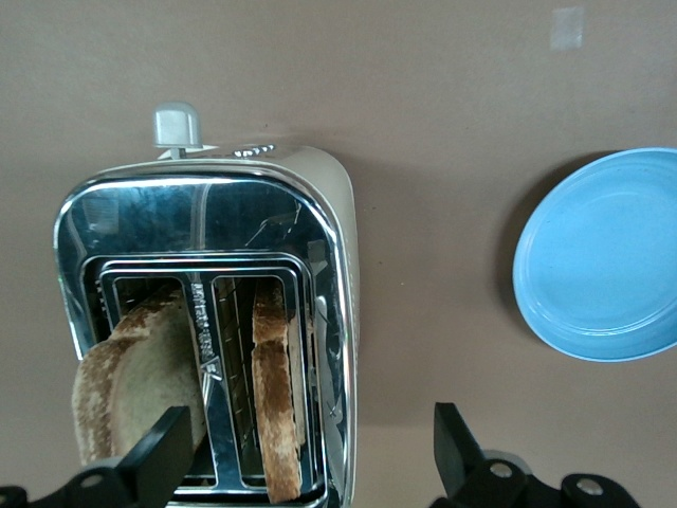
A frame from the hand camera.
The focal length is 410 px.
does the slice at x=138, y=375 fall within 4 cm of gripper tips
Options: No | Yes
No
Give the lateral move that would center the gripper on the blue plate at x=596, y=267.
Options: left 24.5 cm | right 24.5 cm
right 24.5 cm
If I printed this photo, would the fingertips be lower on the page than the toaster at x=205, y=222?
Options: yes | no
yes
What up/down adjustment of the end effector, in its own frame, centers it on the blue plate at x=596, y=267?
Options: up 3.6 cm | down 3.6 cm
up 3.6 cm
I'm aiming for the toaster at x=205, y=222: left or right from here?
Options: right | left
left
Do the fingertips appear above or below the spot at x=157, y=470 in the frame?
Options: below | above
above
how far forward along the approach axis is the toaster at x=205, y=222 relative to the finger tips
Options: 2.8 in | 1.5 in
1.5 in
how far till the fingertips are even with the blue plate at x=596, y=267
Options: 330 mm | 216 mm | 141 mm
216 mm
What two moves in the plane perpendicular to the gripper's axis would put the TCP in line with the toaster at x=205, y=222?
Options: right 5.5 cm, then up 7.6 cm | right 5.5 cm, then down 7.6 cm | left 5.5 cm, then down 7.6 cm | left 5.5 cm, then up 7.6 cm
left 5.5 cm, then up 7.6 cm
